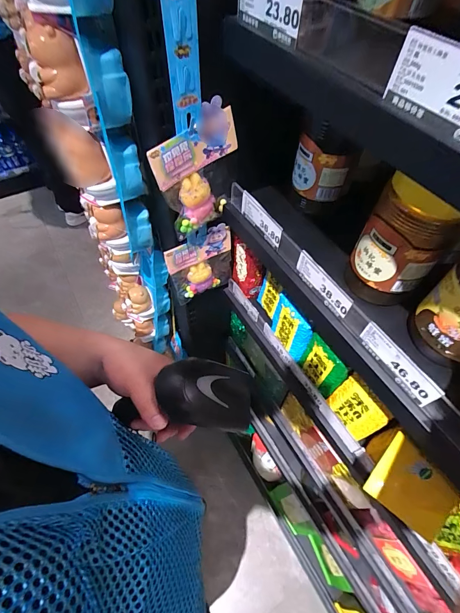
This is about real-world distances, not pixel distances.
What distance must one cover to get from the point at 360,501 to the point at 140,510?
0.49 m

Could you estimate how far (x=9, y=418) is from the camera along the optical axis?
0.23m

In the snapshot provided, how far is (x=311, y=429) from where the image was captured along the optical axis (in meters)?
0.64

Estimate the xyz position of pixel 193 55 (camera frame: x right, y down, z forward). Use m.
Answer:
(-0.040, -0.272, 0.345)

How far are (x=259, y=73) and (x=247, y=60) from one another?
2.0 cm

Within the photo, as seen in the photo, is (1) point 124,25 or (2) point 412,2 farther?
(1) point 124,25

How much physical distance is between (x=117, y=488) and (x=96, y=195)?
40.0 cm

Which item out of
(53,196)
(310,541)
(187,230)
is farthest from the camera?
(53,196)

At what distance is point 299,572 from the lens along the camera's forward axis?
108.4cm

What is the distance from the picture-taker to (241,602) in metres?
1.06

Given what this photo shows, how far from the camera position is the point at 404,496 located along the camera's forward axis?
36.1cm

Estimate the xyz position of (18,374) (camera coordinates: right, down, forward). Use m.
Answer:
(-0.183, 0.059, 0.272)

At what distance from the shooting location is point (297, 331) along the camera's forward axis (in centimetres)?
51.6

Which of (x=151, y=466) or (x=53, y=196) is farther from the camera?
(x=53, y=196)

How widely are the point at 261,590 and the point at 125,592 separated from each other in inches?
44.16

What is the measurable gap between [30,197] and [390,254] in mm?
2201

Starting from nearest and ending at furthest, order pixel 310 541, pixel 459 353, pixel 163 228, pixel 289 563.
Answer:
pixel 459 353 < pixel 163 228 < pixel 310 541 < pixel 289 563

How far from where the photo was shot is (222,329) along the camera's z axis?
2.919 ft

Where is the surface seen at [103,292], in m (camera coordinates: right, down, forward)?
(-0.716, -0.076, 1.790)

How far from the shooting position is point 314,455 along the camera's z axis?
682 mm

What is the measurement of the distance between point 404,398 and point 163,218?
496mm

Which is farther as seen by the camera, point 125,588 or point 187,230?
point 187,230

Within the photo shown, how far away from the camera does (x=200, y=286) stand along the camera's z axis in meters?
0.64
